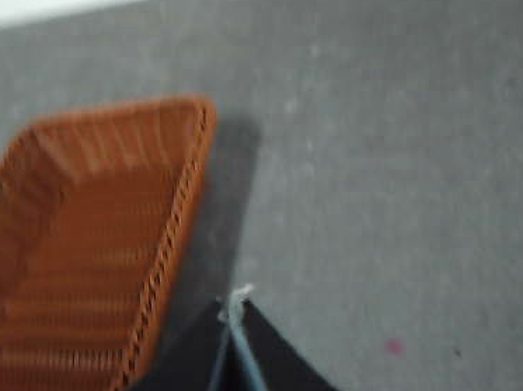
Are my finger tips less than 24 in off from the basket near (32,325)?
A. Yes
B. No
A
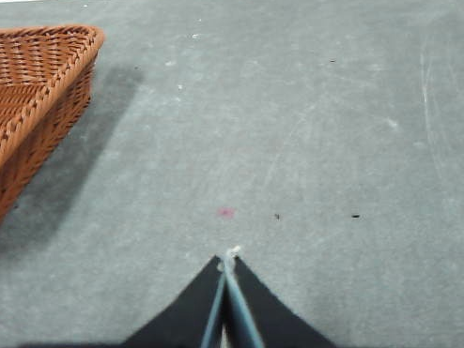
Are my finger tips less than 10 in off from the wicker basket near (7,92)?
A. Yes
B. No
B
